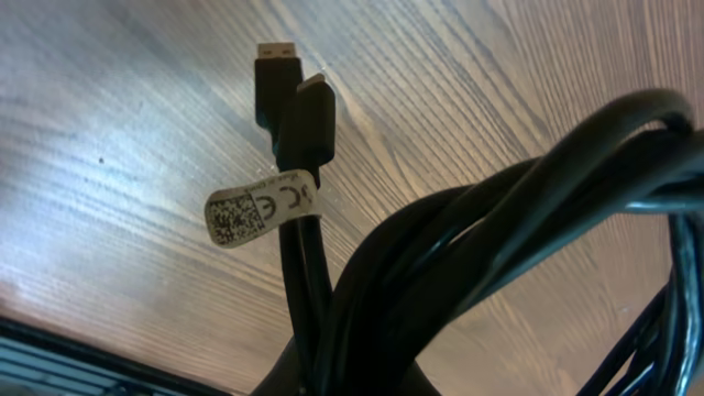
Prompt: What's the depth of the point at column 65, row 252 in this frame, in centimeters? Return JSON.
Response: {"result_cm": 29.6}

Prompt: Work out how far the point at column 65, row 252 is from the point at column 89, row 113. (Unit: centimeters) Return JSON.
Response: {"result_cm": 13.5}

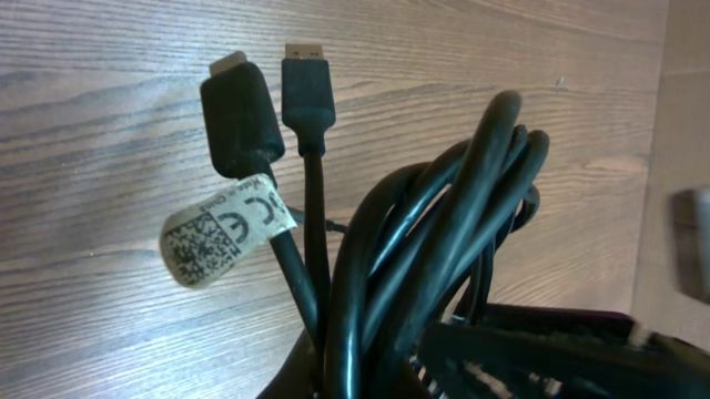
Prompt: What's the depth of the point at column 580, row 379 in this frame, in centimeters? Return JSON.
Response: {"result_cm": 10.6}

Prompt: Work out how far the point at column 203, row 41 is from the point at column 178, row 29. (Unit: centimeters) Return JSON.
Response: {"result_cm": 1.8}

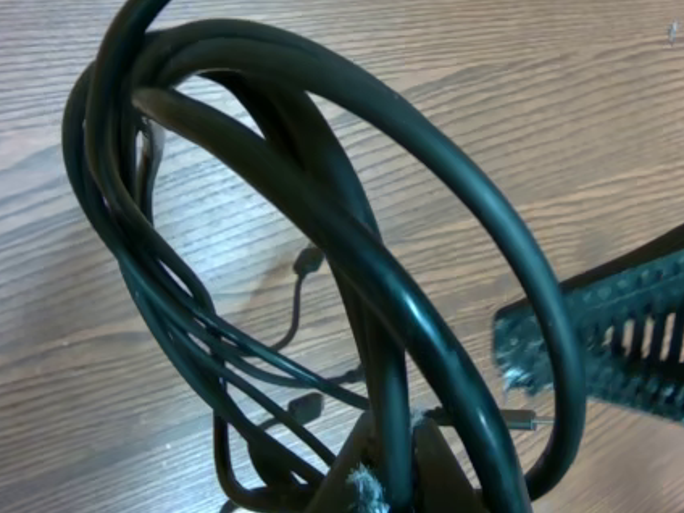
Prompt: What's the depth of the point at column 13, row 187 in this frame, in centimeters? Return JSON.
Response: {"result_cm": 32.1}

Prompt: Work out how far the point at column 13, row 187 is from the point at column 13, row 271. (Unit: centimeters) Return JSON.
Response: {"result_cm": 4.8}

